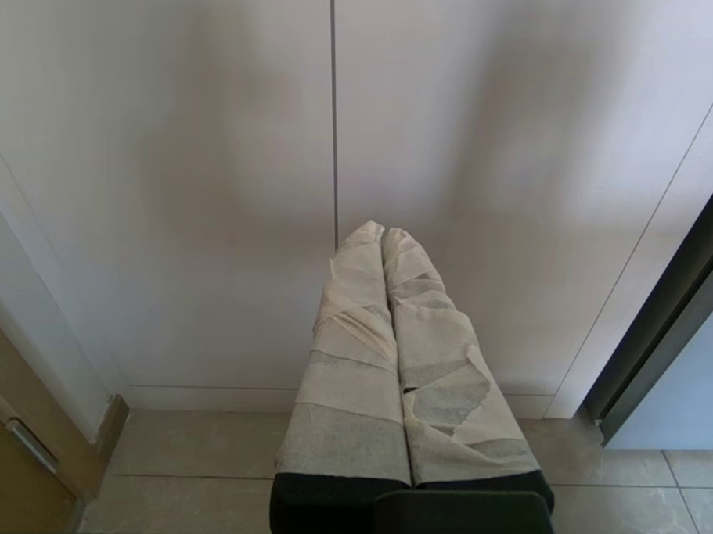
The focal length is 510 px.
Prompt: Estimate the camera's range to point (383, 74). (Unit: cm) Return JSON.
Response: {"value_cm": 60.1}

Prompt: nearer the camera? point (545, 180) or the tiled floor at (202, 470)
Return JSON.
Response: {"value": "point (545, 180)"}

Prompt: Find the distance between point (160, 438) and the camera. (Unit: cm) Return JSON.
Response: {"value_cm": 107.5}

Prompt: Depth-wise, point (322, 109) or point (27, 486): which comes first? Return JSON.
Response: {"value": "point (322, 109)"}

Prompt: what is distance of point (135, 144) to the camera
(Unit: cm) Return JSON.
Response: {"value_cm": 64.7}

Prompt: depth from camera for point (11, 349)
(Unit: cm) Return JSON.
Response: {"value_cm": 70.1}

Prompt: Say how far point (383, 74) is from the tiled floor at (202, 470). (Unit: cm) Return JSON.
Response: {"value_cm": 85.2}

